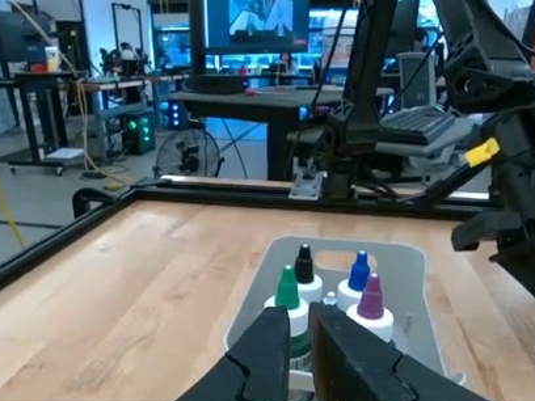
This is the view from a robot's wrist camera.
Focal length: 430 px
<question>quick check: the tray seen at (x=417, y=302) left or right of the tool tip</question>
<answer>My answer: right.</answer>
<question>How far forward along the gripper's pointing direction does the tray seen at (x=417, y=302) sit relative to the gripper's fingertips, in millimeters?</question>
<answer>232 millimeters from the fingertips.</answer>
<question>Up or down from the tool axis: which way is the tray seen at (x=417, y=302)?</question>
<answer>Move down.</answer>
